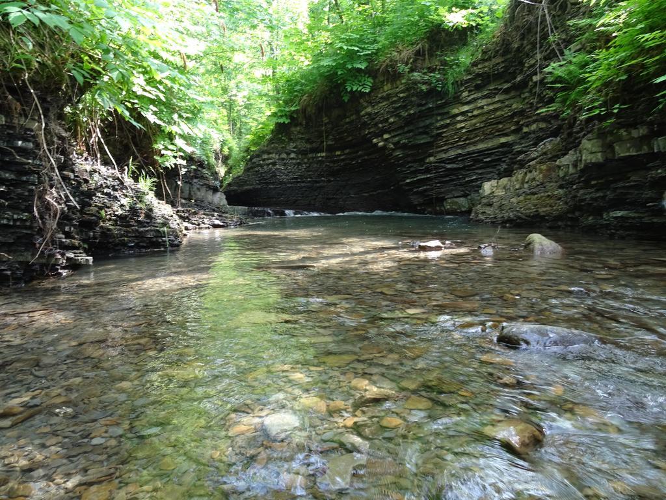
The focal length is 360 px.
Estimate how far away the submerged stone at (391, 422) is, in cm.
152.3
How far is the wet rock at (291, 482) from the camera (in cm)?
122.9
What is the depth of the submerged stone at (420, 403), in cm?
164.9
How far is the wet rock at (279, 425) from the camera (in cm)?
153.7
